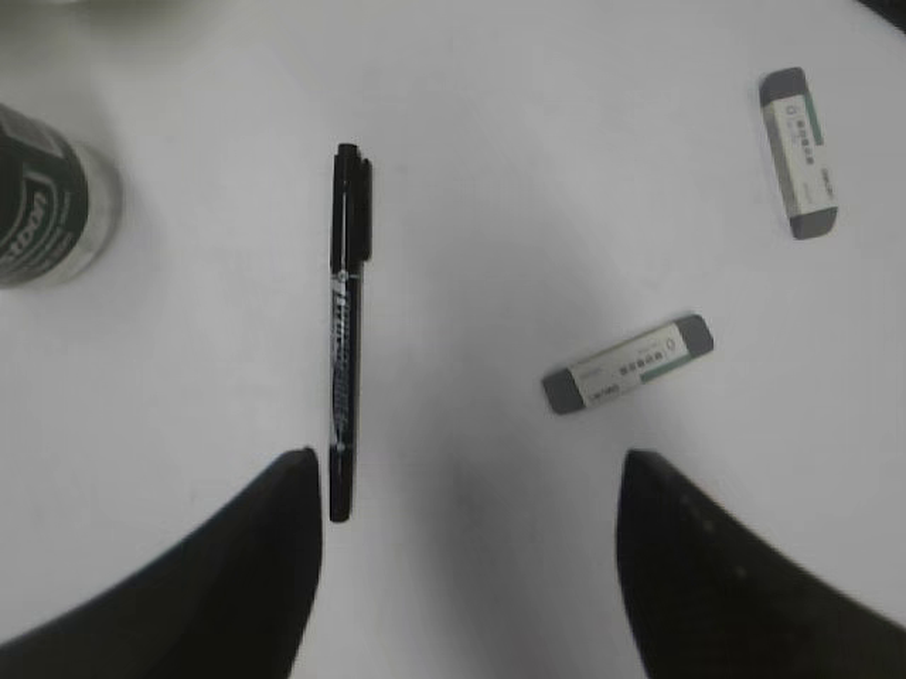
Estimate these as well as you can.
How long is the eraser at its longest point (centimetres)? 6.7 centimetres
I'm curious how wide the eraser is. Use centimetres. 1.7 centimetres
